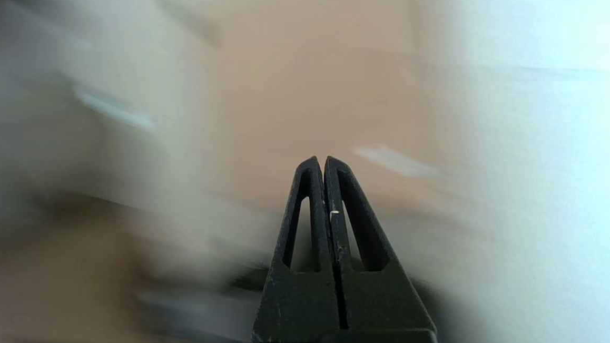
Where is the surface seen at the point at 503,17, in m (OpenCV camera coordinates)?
(0.270, -0.210, 0.473)

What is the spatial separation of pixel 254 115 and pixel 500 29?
1.190ft

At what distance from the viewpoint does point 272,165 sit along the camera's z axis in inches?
19.85

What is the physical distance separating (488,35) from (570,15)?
9.2cm

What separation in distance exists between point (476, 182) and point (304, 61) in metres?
0.26

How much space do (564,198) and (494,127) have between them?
10.5 centimetres

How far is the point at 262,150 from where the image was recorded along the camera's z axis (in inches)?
19.89

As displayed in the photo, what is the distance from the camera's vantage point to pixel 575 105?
0.47 metres

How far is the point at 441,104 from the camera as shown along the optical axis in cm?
39.3

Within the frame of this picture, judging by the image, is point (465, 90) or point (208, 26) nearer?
point (465, 90)

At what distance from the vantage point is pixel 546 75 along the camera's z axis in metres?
0.48

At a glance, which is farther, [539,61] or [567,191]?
[539,61]

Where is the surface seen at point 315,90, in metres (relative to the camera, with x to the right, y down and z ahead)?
(0.013, -0.105, 0.445)

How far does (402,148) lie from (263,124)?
197 millimetres

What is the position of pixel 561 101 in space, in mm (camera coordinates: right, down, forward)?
(346, -94, 468)

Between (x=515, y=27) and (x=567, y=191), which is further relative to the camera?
(x=515, y=27)

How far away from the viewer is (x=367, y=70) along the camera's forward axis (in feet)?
1.35

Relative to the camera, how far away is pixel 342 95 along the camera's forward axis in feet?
1.42

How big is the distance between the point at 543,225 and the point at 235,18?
45.8cm

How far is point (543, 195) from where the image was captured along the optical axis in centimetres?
37.5

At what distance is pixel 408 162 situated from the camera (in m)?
0.42
